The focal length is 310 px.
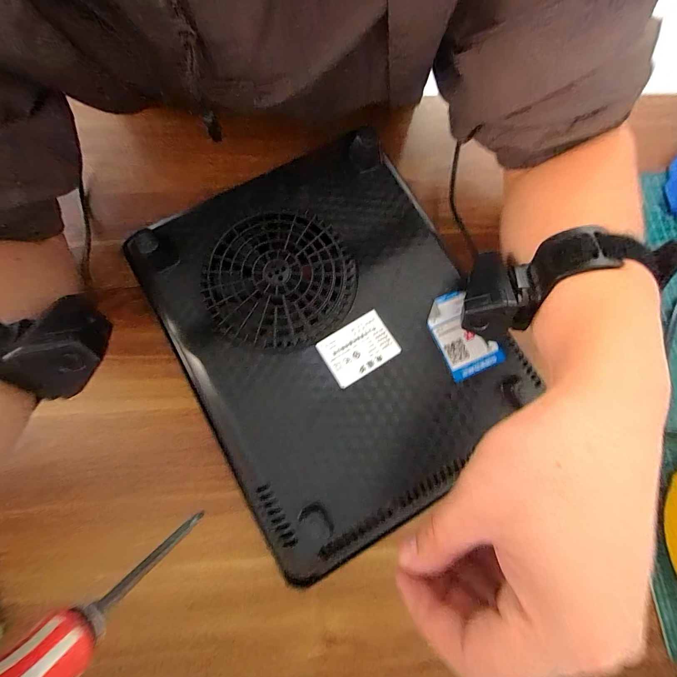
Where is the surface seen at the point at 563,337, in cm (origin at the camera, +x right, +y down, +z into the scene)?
(11.7, 0.0, 15.9)

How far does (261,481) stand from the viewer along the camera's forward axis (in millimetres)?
258

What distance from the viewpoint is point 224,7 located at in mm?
165

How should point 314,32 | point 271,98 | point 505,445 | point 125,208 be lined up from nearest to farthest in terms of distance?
point 505,445 → point 314,32 → point 271,98 → point 125,208

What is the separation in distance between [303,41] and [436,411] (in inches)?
11.23

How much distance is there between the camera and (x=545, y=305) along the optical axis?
0.614 ft

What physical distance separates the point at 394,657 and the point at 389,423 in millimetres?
181

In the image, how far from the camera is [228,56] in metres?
0.191

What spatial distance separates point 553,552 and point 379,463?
0.537ft

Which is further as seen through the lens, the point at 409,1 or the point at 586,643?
the point at 409,1

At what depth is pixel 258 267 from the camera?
0.820 ft

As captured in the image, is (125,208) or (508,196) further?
(125,208)

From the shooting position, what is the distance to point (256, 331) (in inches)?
9.47

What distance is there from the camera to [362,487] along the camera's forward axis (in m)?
0.259

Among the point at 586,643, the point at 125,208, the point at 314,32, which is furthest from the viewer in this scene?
the point at 125,208

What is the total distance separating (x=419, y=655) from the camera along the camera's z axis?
24.3 cm

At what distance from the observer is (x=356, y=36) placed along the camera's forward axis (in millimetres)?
188

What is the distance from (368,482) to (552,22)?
32.6 centimetres

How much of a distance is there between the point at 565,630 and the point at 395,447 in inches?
6.68

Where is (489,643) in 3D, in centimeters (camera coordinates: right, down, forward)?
(5.7, 11.6, 11.6)

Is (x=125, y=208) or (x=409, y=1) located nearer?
(x=409, y=1)

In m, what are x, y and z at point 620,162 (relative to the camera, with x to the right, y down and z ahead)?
(0.196, -0.122, 0.212)

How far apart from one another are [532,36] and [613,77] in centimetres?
5.7
